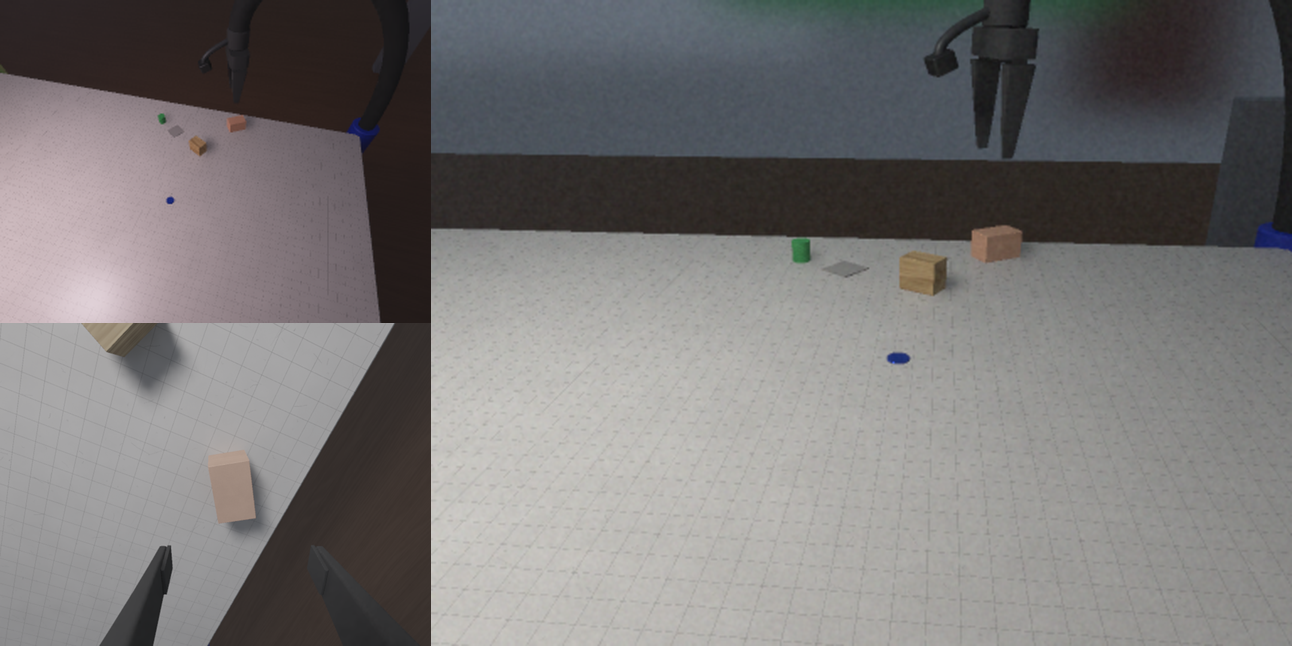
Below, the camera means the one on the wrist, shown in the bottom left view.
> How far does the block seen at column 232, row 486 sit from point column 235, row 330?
Approx. 138 mm
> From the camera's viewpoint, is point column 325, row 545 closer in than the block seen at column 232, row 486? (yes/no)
No
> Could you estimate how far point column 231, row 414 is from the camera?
Approx. 249 mm
